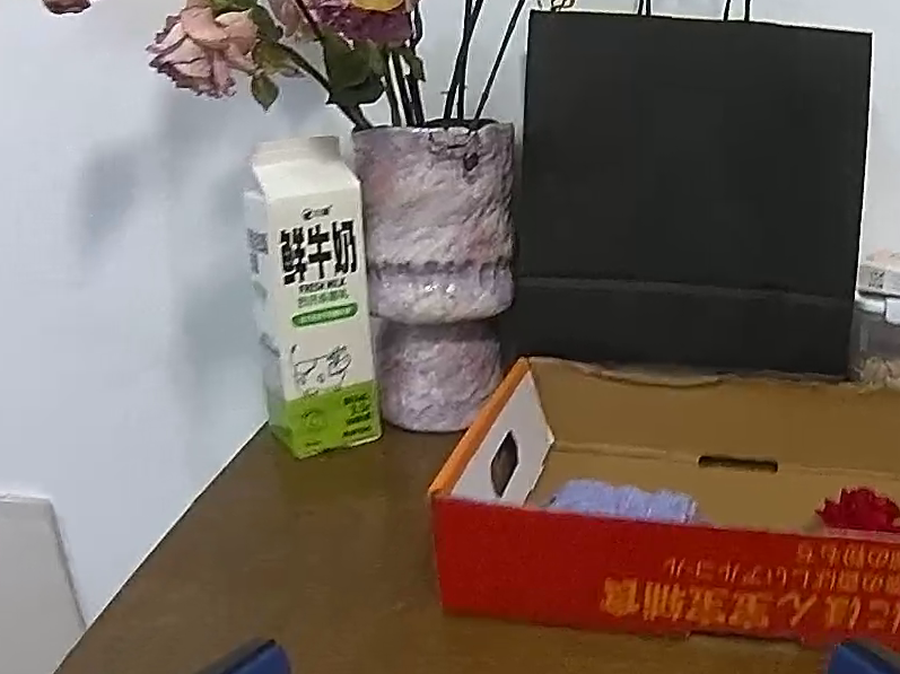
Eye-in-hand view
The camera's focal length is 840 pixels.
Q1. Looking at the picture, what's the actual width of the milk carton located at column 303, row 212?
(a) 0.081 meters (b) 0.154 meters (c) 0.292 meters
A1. (a)

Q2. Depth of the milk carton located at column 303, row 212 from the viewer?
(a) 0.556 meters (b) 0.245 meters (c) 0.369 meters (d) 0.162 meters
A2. (a)

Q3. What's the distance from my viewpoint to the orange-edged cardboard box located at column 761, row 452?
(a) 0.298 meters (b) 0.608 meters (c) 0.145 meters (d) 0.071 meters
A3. (b)

